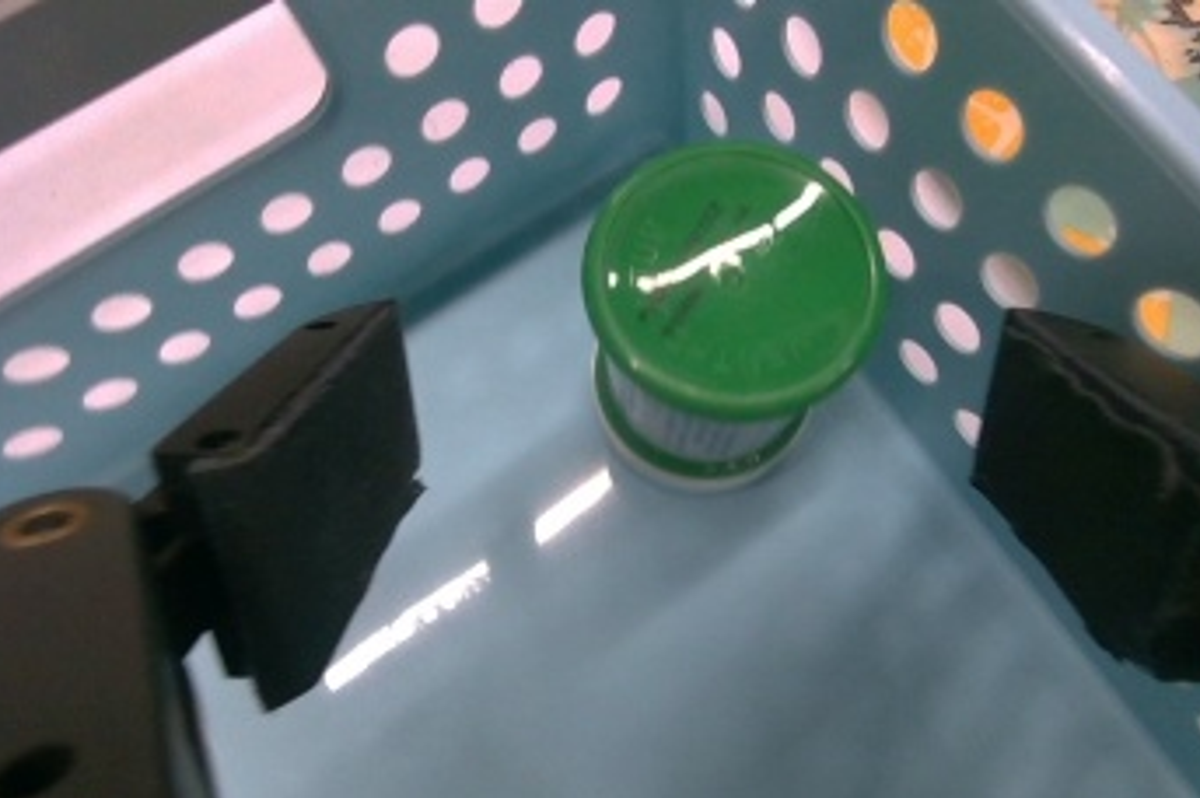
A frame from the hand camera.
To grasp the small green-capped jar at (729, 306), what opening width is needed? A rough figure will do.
4 centimeters
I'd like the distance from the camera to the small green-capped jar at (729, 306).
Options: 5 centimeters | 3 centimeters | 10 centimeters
10 centimeters
